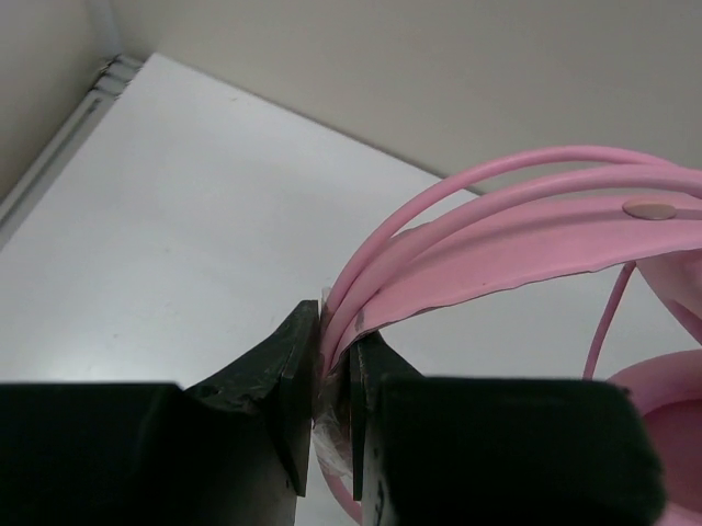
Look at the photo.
- Find the distance between the surface at (121, 399) and the camera. In centimeters, please. Roughly is fine. Return JSON.
- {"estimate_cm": 4}
- What distance is the surface at (426, 138) from the camera at? In centimeters, please. Roughly is fine. Return JSON.
- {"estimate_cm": 63}
- How far is the surface at (514, 414) away from the surface at (426, 138)? In centimeters, please. Roughly is fine. Return JSON.
- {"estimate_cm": 64}
- Hey, which is nearer the camera, the surface at (213, 317) or the surface at (364, 228)? Return JSON.
- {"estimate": "surface at (213, 317)"}
- Is the distance from the camera to the surface at (500, 198) smaller than the distance from the camera to the surface at (309, 64)? Return JSON.
- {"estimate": true}
- is the surface at (514, 414) closer than 2.3 cm to the camera
Return JSON.
- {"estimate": false}
- From the surface at (500, 198), how far is the surface at (213, 317)? In centimeters, please. Roughly is fine. Return JSON.
- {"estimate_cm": 45}
